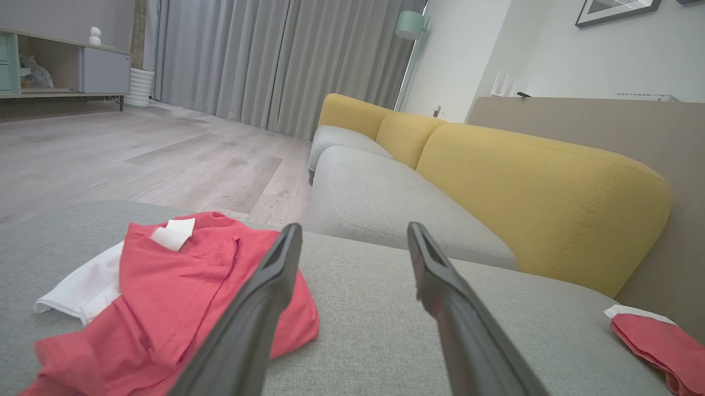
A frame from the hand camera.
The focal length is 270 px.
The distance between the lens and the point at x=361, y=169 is 1054 mm.
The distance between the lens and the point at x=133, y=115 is 2227 mm.
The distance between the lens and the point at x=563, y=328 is 365 mm.
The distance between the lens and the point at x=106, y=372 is 150 mm.
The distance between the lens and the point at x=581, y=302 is 479 mm.
